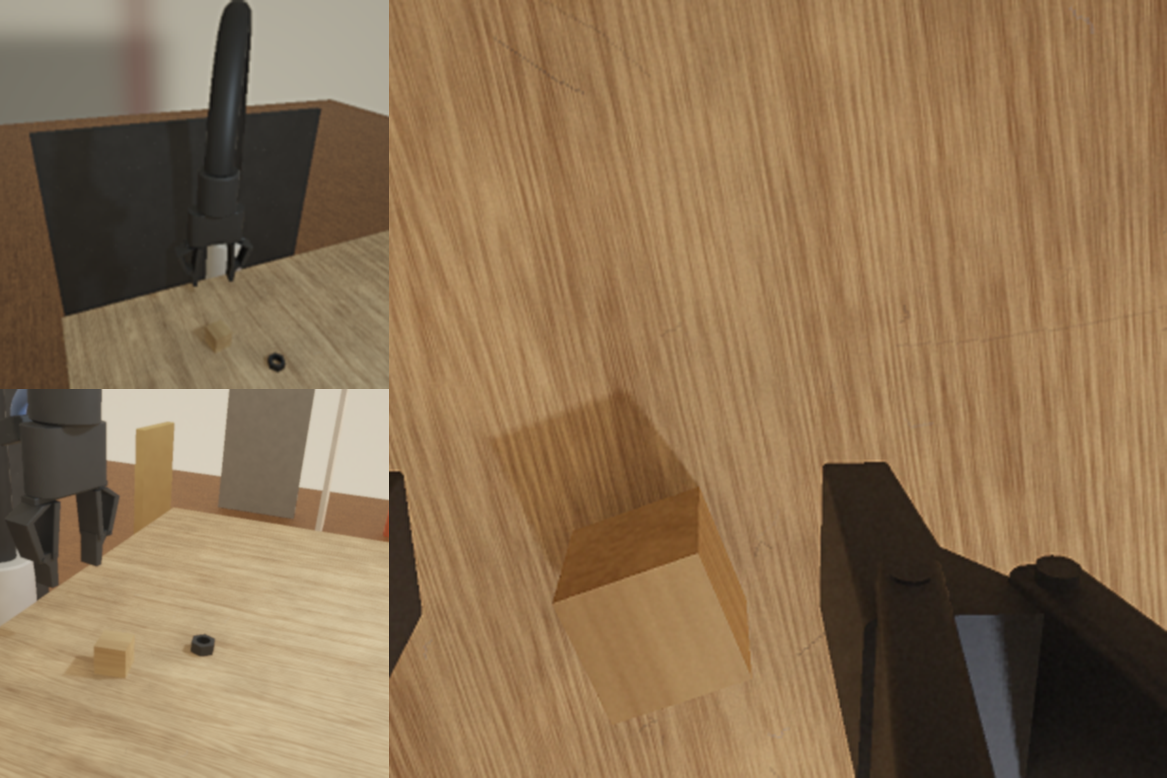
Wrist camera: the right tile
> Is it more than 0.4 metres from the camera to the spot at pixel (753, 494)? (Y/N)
N.
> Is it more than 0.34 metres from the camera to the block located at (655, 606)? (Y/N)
N.
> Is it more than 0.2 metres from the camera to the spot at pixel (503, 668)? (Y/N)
Y.
